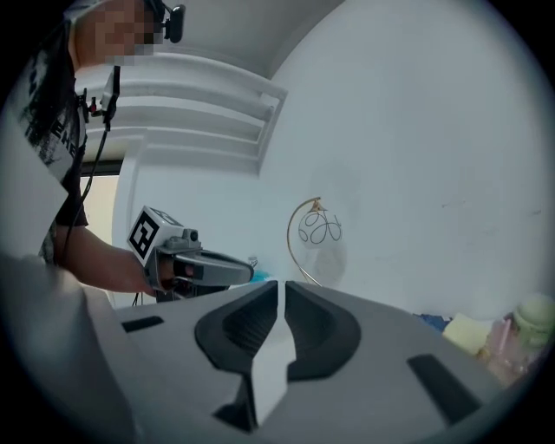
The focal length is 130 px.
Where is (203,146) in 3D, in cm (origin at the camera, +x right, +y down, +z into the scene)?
(-58.2, -56.9, 85.3)

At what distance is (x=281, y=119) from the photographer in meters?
0.792

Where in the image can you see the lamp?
[318, 230]

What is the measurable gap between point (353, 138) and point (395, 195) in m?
0.262

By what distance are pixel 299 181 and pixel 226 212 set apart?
1.779 ft

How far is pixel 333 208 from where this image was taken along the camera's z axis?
0.485m

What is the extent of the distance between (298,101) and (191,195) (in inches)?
36.23

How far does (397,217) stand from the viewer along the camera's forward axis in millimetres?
299

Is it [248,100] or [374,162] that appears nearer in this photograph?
[374,162]

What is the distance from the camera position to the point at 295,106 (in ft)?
2.204

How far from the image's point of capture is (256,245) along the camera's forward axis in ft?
3.085

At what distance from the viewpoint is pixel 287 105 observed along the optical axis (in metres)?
0.737

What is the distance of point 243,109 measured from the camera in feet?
2.642

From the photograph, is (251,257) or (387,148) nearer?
(387,148)

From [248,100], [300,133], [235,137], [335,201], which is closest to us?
[335,201]

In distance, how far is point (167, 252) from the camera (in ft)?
0.477

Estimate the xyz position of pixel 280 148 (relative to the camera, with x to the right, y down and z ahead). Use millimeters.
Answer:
(12, -462, 790)

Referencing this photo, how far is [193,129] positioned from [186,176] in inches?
17.40
